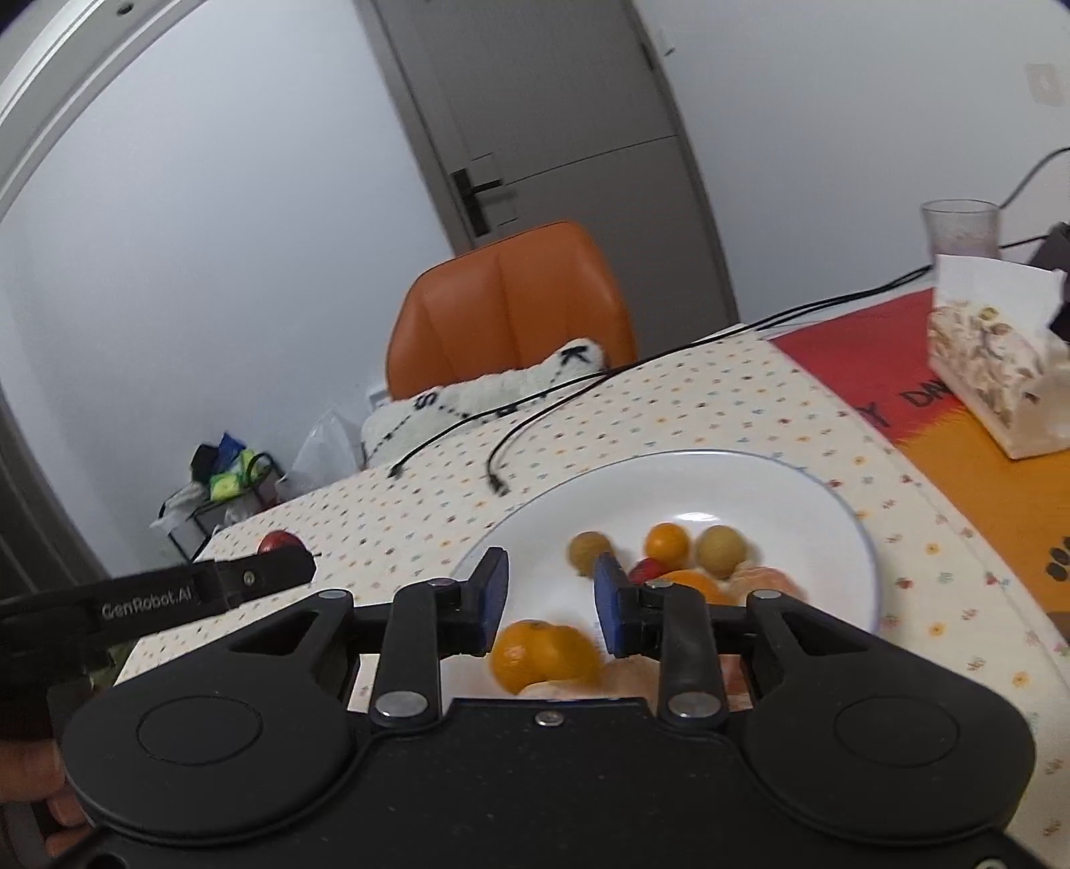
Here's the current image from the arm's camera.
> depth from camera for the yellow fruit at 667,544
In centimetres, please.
23.9 centimetres.
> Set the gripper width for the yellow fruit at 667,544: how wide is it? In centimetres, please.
2.3 centimetres.
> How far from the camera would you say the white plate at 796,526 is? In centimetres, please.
21.4 centimetres.
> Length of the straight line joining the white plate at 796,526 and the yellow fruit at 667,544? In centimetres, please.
6.5 centimetres.
